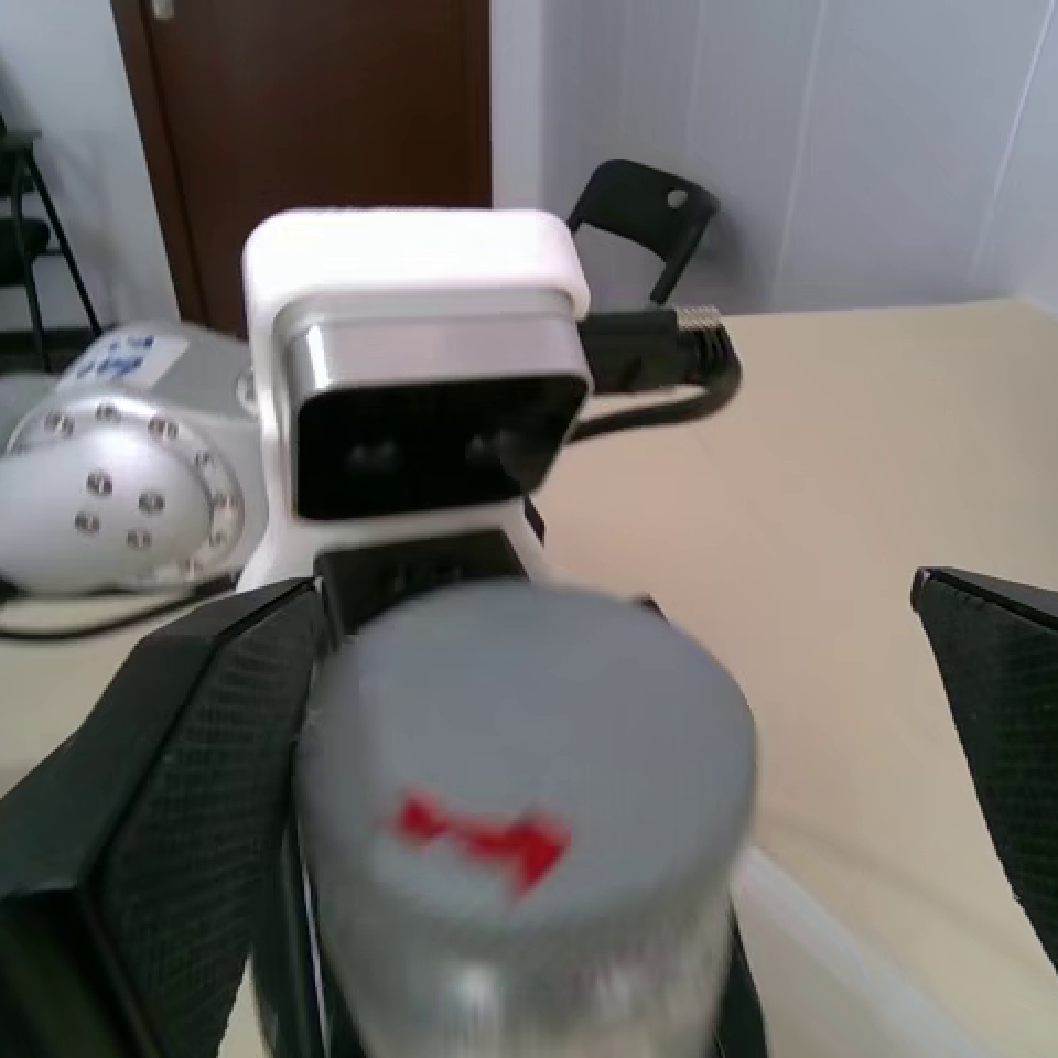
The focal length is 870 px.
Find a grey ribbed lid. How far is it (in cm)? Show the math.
Position in the image: (505, 704)
Endpoints: (298, 759), (754, 759)
Size in the image = 754 − 298 = 456 px
Real size ≈ 4.6 cm
Depth = focal length × real size / size in the image = 870 × 4.6 / 456 = 8.8 cm
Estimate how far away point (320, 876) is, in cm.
8.3
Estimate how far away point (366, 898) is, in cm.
7.7
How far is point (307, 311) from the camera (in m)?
0.111
